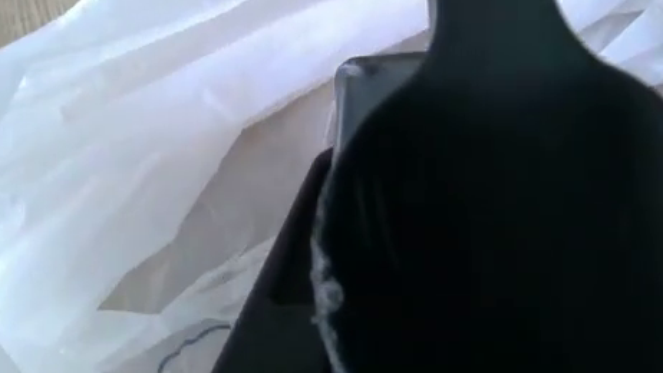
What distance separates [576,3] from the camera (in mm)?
195

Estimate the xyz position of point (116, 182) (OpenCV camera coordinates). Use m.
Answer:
(-0.083, -0.001, 0.190)

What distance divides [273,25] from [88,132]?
86 millimetres

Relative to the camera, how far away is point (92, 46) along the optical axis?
185 mm

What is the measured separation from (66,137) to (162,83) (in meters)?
0.040

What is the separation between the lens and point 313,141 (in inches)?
8.04

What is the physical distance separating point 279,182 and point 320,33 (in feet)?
0.230

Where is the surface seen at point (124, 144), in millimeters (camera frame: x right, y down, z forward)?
(-80, -17, 192)

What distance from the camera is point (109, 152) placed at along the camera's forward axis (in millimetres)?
190

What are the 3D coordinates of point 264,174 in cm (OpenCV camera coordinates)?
(-2.7, -0.5, 19.7)

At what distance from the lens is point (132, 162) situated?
192 mm

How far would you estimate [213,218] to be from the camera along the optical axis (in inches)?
7.58

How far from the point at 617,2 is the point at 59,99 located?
229mm

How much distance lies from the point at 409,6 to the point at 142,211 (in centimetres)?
14.7

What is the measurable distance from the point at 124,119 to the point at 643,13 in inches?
8.59

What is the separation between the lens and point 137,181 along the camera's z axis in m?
0.192

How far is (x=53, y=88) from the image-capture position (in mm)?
182

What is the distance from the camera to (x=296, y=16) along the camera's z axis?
0.209 m
